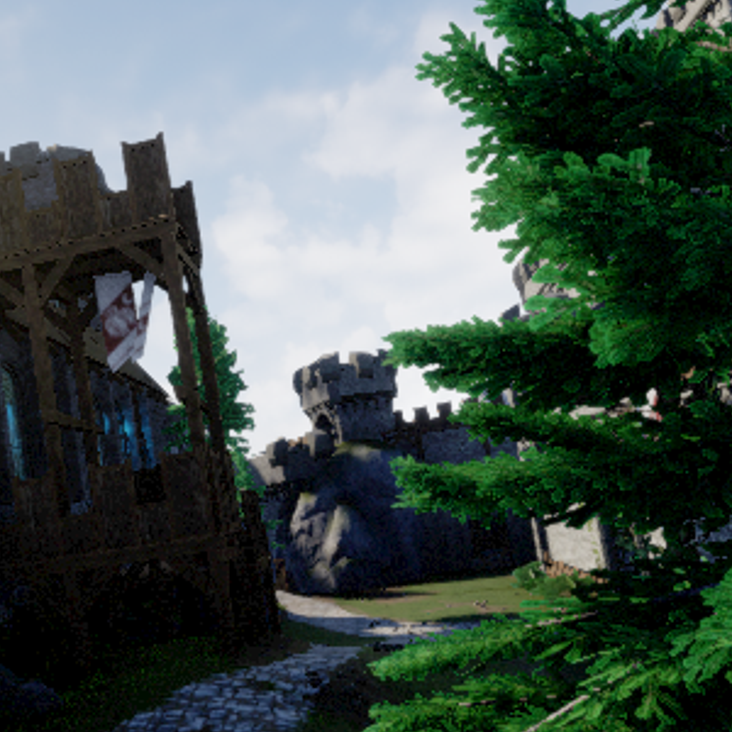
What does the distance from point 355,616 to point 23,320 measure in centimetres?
2571

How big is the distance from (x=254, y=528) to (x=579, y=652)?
69.9ft

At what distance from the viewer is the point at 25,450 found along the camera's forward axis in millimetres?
24083

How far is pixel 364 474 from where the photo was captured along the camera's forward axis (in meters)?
58.5

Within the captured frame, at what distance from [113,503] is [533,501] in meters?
16.5

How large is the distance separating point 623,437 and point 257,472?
6120 centimetres

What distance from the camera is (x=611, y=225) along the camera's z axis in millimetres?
2940

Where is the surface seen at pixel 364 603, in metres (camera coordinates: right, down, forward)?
(-0.13, 14.48, 46.65)

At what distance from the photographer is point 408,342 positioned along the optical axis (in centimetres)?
436

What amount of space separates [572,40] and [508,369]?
1.49 meters

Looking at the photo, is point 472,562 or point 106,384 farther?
point 472,562

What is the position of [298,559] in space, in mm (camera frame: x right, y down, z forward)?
(-4906, 14266, 55819)

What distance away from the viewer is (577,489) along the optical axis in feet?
13.1

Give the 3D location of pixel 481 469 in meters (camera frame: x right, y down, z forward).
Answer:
(0.60, 0.59, 4.43)

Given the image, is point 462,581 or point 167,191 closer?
point 167,191

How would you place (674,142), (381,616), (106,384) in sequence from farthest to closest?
(381,616) > (106,384) > (674,142)

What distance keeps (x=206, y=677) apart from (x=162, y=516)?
4421 millimetres

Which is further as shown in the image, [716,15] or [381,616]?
[716,15]

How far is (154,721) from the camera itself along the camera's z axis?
13427 mm

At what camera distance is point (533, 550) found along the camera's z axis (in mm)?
57137

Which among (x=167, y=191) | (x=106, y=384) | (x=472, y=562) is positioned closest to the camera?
(x=167, y=191)

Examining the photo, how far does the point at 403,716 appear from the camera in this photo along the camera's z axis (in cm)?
431

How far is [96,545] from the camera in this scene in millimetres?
18379
